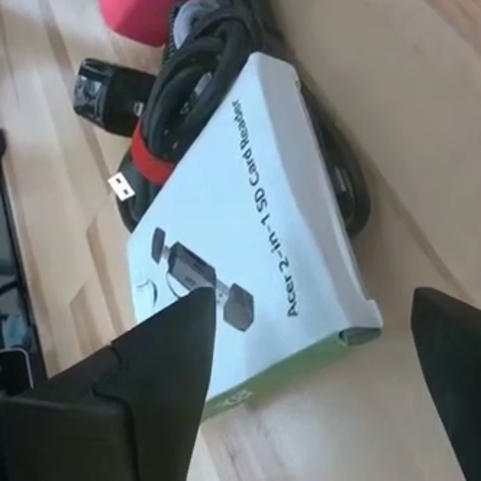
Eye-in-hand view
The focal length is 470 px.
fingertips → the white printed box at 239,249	1 in
